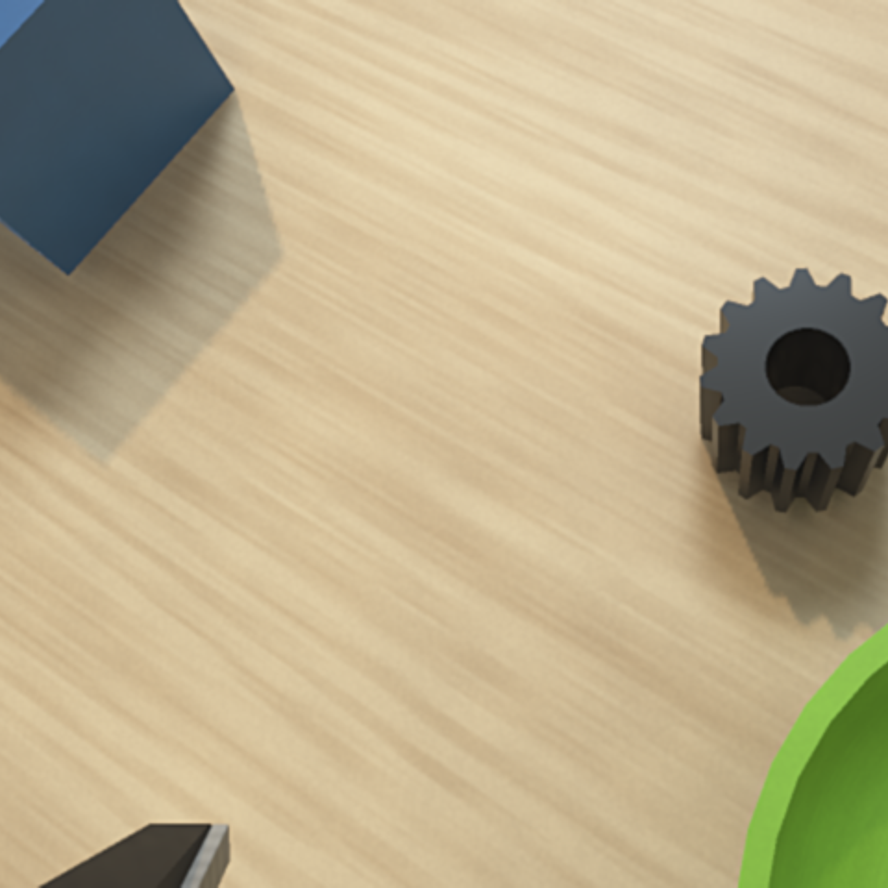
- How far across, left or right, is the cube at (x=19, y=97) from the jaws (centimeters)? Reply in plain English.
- 7.4 centimeters to the left.
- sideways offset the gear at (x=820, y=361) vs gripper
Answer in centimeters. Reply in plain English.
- I'd say 2.6 centimeters to the right.
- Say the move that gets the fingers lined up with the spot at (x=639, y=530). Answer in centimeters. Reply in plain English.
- The move is 0.4 centimeters to the right and 2.5 centimeters up.
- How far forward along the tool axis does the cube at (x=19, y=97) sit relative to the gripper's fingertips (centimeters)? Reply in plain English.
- The cube at (x=19, y=97): 4.0 centimeters.
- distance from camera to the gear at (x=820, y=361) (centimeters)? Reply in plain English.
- I'd estimate 15.0 centimeters.
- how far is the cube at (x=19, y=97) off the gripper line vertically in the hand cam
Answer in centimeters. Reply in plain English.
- Around 7.9 centimeters up, I think.
